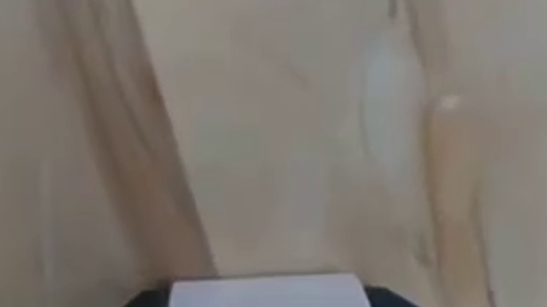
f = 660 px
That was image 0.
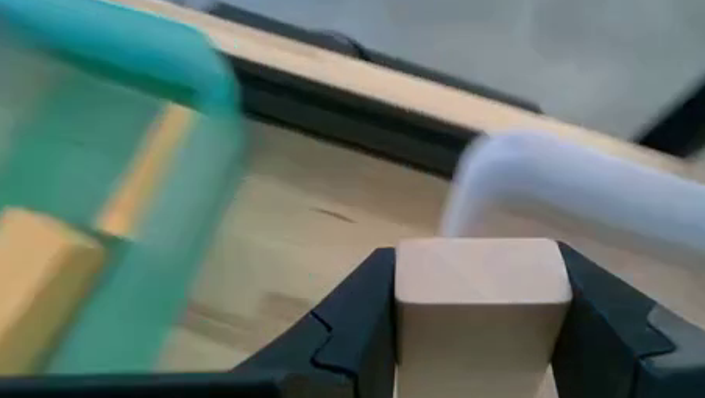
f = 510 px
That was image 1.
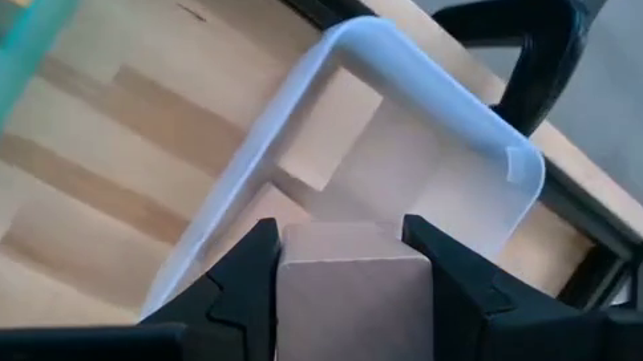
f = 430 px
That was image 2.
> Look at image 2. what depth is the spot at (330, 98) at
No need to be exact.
239 mm
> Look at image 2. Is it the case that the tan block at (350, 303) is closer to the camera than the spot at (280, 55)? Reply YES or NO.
YES
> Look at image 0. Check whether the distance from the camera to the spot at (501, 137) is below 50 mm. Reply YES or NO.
NO
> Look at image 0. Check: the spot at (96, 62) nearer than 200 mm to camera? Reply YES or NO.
YES
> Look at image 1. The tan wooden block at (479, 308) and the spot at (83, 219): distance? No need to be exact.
214 mm
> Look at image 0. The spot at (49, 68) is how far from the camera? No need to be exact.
100 mm
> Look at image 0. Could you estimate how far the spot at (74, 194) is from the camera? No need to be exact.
104 mm
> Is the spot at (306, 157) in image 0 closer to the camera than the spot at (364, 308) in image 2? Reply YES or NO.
NO
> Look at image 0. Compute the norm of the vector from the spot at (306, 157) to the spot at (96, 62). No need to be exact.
36 mm
